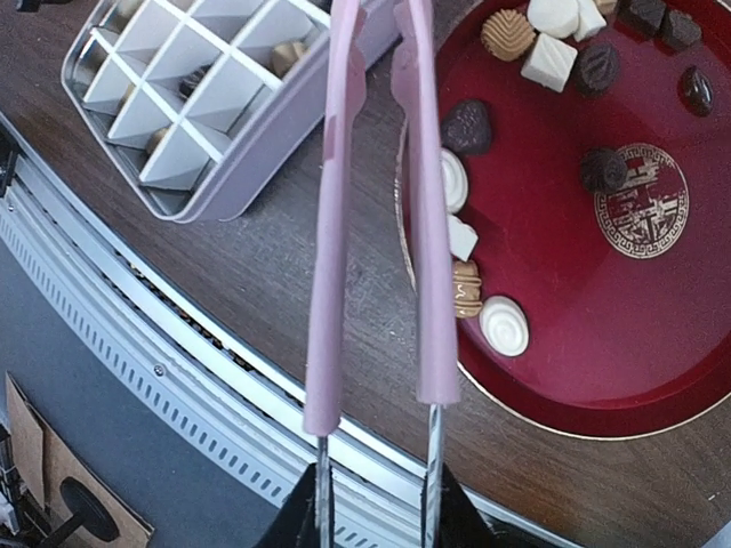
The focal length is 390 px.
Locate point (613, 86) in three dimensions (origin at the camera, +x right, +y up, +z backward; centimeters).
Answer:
(14.6, 11.1, -18.3)

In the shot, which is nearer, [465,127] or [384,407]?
[465,127]

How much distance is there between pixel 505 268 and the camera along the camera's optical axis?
220 millimetres

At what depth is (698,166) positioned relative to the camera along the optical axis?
0.590 feet

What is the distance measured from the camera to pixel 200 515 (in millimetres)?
323

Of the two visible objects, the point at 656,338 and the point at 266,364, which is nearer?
the point at 656,338

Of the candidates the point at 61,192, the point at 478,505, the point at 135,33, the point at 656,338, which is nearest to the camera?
the point at 135,33

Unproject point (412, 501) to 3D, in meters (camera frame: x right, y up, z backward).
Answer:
(0.033, -0.183, -0.269)

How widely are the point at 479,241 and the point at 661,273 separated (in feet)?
0.411

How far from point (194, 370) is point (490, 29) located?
1.043ft

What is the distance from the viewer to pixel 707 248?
188 mm

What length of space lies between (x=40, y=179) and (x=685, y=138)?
1.808 feet

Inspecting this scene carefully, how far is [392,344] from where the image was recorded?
24.7 cm

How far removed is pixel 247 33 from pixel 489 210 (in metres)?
0.166

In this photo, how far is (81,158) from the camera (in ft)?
0.897

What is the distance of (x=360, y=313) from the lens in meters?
0.247

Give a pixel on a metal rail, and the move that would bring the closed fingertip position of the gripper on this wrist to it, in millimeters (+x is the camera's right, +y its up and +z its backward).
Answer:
[171,365], offset (-166, -23, -193)

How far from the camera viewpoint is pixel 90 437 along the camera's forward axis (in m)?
0.341
